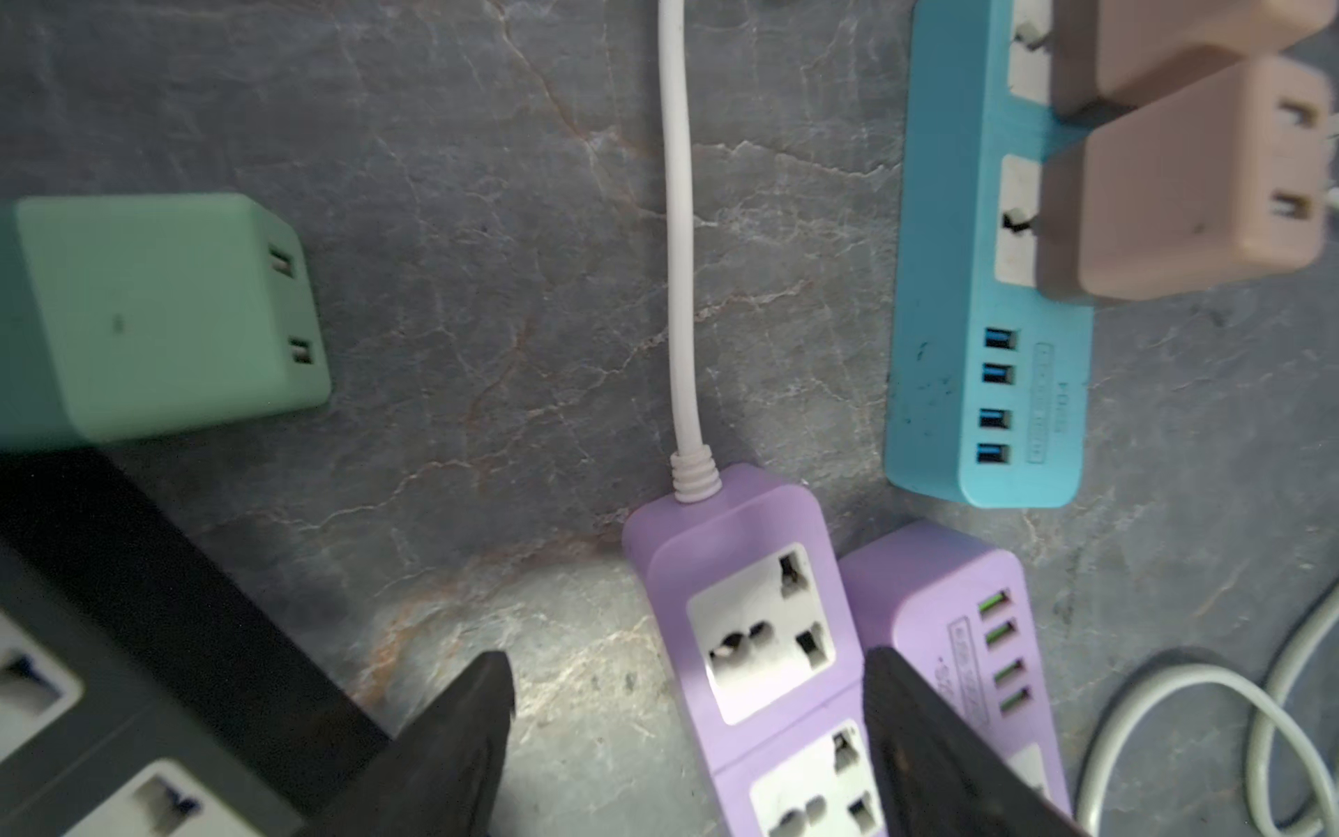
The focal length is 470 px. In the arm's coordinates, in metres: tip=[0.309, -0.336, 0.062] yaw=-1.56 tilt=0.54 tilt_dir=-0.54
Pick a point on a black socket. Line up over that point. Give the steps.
Black socket: pixel (145, 653)
Spot straight below the gripper: (652, 642)
Error right in the image: about -0.096 m
Error up in the image: about 0.009 m (measured in the arm's xy plane; from this camera angle, the point appears below the landing spot)
Image right, in the arm's axes = (cos(yaw), sin(yaw)) = (cos(-1.56), sin(-1.56)) = (0.011, -1.000)
Image up, in the arm's axes = (-sin(yaw), cos(yaw)) = (1.000, 0.011)
Move = error right * image right + error up * image up = -0.096 * (0.011, -1.000) + 0.009 * (1.000, 0.011) = (0.008, 0.096) m
Target = tip + move = (0.309, -0.336) + (0.008, 0.096) = (0.317, -0.240) m
Distance to move = sqrt(0.008^2 + 0.096^2) = 0.096 m
Lined up before moving (within 0.02 m)? 0.096 >= 0.02, so no
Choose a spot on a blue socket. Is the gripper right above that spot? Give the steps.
Blue socket: pixel (971, 363)
Spot straight below the gripper: (652, 642)
Error right in the image: about 0.092 m
Error up in the image: about 0.063 m
Image right, in the arm's axes = (cos(yaw), sin(yaw)) = (cos(-1.56), sin(-1.56)) = (0.011, -1.000)
Image up, in the arm's axes = (-sin(yaw), cos(yaw)) = (1.000, 0.011)
Move = error right * image right + error up * image up = 0.092 * (0.011, -1.000) + 0.063 * (1.000, 0.011) = (0.064, -0.091) m
Target = tip + move = (0.309, -0.336) + (0.064, -0.091) = (0.373, -0.427) m
Distance to move = sqrt(0.064^2 + (-0.091)^2) = 0.111 m
Lined up (within 0.02 m)? 0.111 >= 0.02, so no
